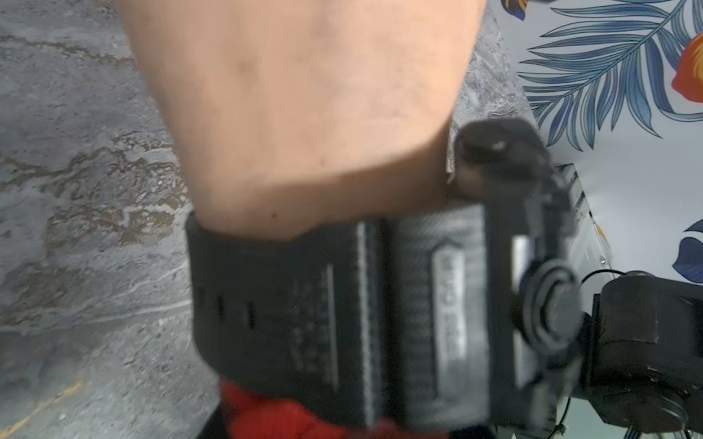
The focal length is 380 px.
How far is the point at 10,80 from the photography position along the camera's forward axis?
0.15 meters

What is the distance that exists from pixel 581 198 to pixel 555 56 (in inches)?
7.49

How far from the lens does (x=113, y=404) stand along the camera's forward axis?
0.17 m

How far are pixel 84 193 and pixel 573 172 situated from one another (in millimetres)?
574

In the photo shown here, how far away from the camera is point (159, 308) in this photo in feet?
0.59

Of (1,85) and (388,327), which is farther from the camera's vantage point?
(1,85)

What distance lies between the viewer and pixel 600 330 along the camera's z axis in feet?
0.90

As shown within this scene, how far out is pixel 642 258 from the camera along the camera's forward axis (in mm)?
539

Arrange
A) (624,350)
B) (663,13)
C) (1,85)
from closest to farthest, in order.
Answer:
(1,85) → (624,350) → (663,13)

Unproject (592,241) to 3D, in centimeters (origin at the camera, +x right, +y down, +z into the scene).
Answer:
(33.6, 2.6, 53.5)

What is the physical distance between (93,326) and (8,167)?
0.226 ft

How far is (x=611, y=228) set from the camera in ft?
1.81

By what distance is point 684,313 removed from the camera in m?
0.26

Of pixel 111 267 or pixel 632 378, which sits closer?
pixel 111 267

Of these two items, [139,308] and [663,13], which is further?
[663,13]

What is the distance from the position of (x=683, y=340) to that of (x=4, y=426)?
1.160ft

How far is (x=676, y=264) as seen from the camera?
0.51m

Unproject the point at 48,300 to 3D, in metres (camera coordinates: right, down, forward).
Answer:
(-0.121, 0.029, 0.154)

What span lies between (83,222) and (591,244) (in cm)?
57.8

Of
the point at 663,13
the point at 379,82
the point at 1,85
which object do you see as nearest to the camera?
the point at 379,82

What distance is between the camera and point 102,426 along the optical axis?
0.534ft

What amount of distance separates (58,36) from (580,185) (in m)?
0.60

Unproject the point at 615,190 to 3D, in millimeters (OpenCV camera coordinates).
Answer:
(366, -40, 526)
